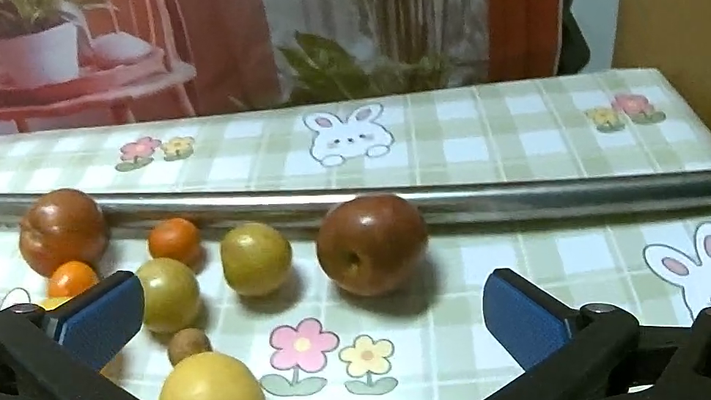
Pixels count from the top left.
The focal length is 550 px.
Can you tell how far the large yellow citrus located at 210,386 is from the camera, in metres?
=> 0.244 m
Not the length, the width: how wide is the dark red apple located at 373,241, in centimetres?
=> 6.1 cm
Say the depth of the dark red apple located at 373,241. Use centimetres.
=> 30.6 cm
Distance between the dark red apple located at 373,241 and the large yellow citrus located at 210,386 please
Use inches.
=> 4.8 in
